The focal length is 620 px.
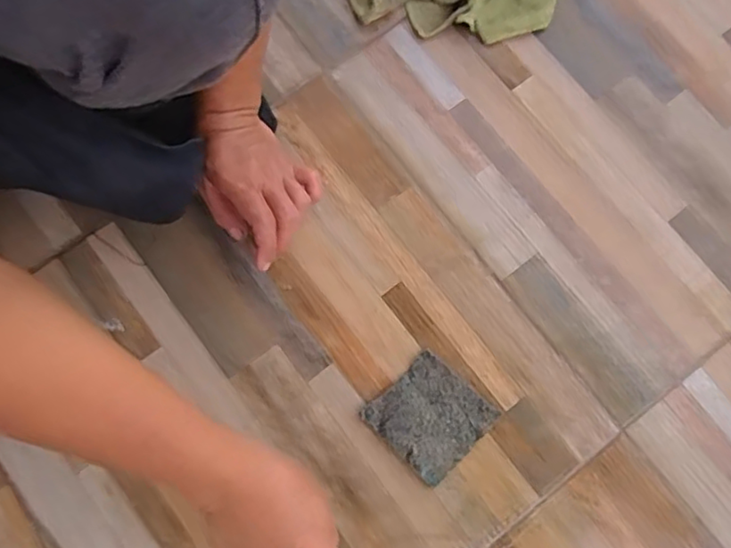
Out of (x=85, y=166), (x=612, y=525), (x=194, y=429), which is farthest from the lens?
(x=612, y=525)

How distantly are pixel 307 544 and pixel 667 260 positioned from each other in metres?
0.366

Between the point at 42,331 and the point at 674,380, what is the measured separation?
452 mm

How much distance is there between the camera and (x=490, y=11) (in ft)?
1.873

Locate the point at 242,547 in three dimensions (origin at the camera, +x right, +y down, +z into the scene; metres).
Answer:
(-0.076, 0.171, 0.396)

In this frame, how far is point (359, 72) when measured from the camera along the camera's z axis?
568 millimetres

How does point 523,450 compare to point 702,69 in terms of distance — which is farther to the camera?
point 702,69

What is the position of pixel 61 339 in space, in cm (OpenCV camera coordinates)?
(-15.7, 3.4, 33.3)

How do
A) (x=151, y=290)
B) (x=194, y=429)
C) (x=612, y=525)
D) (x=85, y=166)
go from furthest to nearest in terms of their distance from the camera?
(x=151, y=290) > (x=612, y=525) > (x=85, y=166) > (x=194, y=429)

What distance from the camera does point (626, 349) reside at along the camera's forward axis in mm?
503

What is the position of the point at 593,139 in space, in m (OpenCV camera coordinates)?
(0.203, -0.120, 0.543)

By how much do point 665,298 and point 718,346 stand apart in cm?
5.6

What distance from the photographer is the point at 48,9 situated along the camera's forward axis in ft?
0.759

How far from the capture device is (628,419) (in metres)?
0.491

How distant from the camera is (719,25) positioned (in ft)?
1.871

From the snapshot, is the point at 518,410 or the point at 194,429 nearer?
the point at 194,429

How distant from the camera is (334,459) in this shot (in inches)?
19.36

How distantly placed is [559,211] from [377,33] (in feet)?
0.767

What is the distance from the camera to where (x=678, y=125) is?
21.37 inches

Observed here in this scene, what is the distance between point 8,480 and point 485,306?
395 millimetres

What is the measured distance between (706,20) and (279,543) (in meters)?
0.585

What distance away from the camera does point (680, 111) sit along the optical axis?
1.793 feet

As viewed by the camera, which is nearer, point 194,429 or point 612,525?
point 194,429
